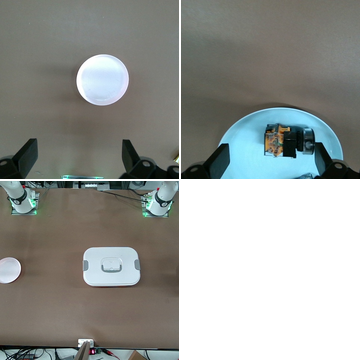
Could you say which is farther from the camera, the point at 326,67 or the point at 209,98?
the point at 209,98

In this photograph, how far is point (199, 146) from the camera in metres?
0.23

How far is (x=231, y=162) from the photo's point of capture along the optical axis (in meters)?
0.23

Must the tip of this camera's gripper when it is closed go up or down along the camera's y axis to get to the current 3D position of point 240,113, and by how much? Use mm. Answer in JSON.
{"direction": "up", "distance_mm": 30}

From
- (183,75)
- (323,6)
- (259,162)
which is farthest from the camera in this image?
(259,162)

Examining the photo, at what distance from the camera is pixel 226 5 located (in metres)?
0.18

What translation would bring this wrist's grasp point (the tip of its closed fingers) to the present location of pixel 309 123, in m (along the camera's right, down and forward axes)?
(0.053, -0.015, 0.041)

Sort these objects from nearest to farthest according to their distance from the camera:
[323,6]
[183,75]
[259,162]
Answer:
1. [323,6]
2. [183,75]
3. [259,162]

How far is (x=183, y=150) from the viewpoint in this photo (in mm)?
233

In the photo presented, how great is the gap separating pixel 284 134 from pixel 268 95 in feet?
0.19

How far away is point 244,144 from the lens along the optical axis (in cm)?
22.1

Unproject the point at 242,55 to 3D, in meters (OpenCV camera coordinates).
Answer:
(-0.036, -0.045, 0.193)

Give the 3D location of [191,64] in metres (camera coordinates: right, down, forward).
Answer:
(-0.105, -0.033, 0.200)

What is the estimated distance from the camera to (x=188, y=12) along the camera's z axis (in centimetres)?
18.5

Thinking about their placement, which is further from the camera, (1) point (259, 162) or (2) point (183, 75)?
(1) point (259, 162)

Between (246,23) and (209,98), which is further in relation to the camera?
(209,98)

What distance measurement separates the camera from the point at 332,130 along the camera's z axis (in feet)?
0.63

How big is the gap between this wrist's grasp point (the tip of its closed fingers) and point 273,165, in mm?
86

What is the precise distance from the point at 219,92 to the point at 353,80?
18.7 centimetres

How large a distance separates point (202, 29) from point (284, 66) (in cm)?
11.3

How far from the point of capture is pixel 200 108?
0.21 metres

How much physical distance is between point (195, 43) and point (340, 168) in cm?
20.9

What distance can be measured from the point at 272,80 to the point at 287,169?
147mm

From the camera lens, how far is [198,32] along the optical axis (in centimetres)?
18.9

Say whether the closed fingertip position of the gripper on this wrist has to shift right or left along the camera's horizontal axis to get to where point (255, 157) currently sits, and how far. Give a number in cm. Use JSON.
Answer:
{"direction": "left", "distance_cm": 2.6}

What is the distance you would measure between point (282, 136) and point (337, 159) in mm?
97

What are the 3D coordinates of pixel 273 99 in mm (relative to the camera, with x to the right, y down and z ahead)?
(4, 14, 205)
